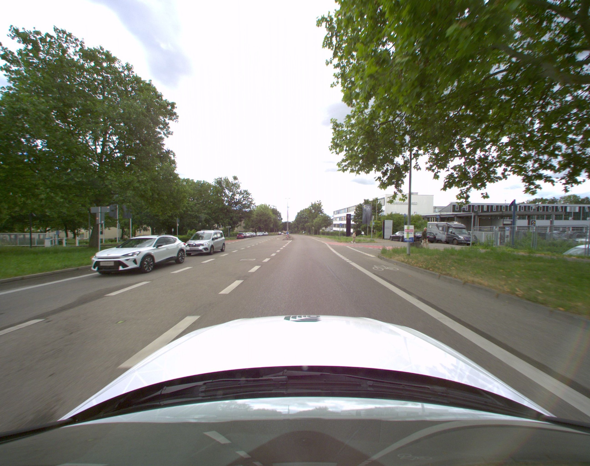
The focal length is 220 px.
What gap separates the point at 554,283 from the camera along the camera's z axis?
4.92m

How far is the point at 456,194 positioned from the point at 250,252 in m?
13.4

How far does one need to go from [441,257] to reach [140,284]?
1172 cm

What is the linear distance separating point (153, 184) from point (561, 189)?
23.0m

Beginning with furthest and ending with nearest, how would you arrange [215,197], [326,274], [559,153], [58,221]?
[215,197]
[58,221]
[559,153]
[326,274]

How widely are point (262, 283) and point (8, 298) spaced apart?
622 cm

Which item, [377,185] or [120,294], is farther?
[377,185]

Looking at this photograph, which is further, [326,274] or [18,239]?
[18,239]

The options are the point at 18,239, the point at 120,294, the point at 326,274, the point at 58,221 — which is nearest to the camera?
the point at 120,294

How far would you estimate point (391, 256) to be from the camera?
11.1m

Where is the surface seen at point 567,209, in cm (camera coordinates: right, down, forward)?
(7886, -646, 6483)

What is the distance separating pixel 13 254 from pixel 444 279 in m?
19.6

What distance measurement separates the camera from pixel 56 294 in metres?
5.75

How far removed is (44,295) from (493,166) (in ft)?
55.1

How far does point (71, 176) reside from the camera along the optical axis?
15622 mm

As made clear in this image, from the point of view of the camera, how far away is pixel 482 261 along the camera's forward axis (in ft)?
28.1

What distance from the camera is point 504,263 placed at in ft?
26.0

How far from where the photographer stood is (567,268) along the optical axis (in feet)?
21.9

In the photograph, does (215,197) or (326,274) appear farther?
(215,197)

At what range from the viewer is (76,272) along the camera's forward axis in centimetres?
917

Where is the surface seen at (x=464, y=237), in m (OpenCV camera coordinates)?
(19.62, 0.66, 26.23)

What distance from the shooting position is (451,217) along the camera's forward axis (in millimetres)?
40115

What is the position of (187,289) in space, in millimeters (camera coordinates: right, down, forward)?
(-3036, 1539, 6009)
